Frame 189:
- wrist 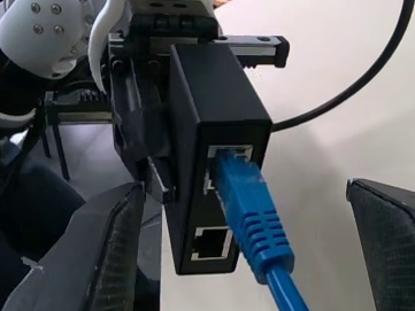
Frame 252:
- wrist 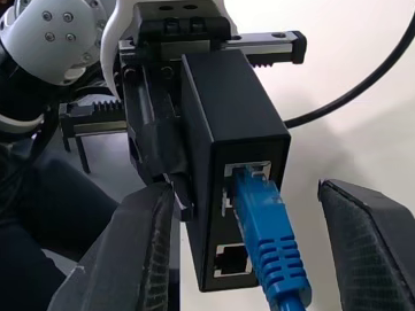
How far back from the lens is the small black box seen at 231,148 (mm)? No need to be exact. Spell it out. One hundred seventeen millimetres
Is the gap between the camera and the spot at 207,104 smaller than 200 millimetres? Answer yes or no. Yes
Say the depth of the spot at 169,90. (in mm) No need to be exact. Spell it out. One hundred sixty-four millimetres
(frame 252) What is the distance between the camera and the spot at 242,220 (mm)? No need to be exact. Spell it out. One hundred fourteen millimetres
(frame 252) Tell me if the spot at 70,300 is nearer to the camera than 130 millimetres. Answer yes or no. Yes
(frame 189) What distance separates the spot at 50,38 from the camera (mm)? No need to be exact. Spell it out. Two hundred sixty-two millimetres
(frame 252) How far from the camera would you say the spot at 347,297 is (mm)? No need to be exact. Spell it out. Eighty-four millimetres
